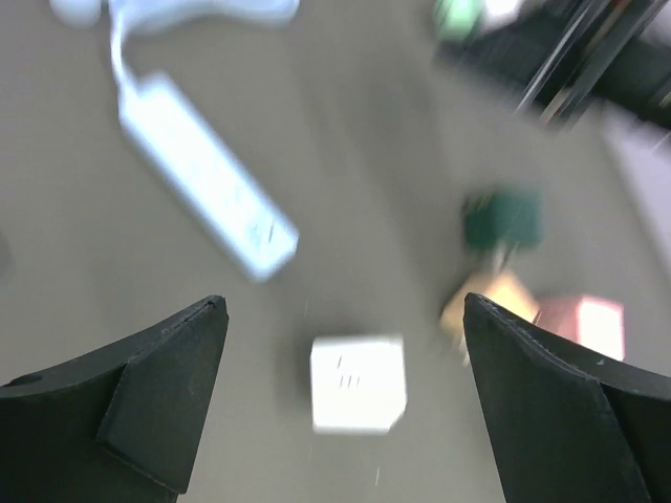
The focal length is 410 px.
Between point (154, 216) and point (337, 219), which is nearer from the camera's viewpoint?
point (154, 216)

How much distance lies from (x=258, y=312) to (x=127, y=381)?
0.880ft

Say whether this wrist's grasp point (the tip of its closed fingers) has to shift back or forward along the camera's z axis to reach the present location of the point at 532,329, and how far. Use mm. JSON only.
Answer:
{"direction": "back", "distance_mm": 43}

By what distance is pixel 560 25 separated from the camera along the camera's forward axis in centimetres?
23.9

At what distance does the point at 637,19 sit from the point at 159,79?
35.2 centimetres

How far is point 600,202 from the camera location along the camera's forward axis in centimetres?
54.6

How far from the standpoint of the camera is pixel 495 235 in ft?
1.292

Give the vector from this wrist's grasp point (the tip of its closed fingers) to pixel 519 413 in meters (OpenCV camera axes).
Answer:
(0.043, 0.021, -0.048)

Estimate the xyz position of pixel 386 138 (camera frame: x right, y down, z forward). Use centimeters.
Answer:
(4.9, -12.1, 43.7)

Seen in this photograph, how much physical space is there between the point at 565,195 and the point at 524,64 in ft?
1.075

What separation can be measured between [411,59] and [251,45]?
0.187 meters

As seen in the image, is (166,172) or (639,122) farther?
(166,172)

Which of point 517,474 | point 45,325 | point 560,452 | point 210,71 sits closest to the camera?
point 560,452

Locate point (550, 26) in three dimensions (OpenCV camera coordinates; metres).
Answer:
(0.125, -0.135, 0.241)

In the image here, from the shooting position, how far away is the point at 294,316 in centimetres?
35.9

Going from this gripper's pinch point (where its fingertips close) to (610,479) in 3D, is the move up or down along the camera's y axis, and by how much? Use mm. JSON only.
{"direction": "down", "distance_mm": 19}

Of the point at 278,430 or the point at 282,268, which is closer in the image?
the point at 278,430

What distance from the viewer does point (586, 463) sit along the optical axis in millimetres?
73

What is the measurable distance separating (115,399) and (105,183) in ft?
0.972

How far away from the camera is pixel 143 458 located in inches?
3.50

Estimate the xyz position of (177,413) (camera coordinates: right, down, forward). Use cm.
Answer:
(-4.3, 4.2, 10.7)

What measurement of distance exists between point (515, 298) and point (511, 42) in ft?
0.726

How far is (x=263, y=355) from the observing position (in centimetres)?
34.2

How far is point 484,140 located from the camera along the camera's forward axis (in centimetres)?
49.0

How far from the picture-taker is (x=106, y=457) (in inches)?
2.98

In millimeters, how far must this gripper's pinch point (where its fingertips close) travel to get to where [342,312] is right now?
230

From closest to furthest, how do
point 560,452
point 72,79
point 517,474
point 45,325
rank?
1. point 560,452
2. point 517,474
3. point 45,325
4. point 72,79
